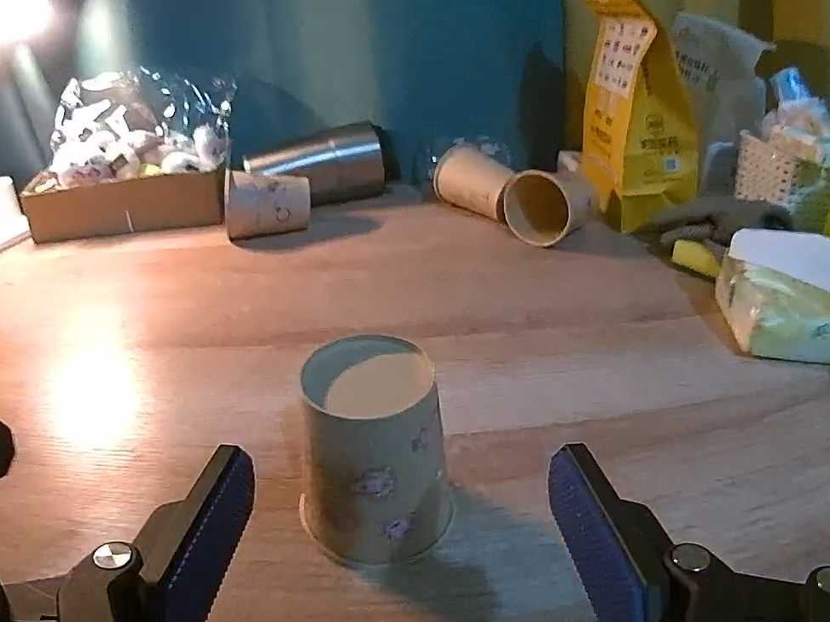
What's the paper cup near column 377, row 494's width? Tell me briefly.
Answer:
Close to 0.054 m.
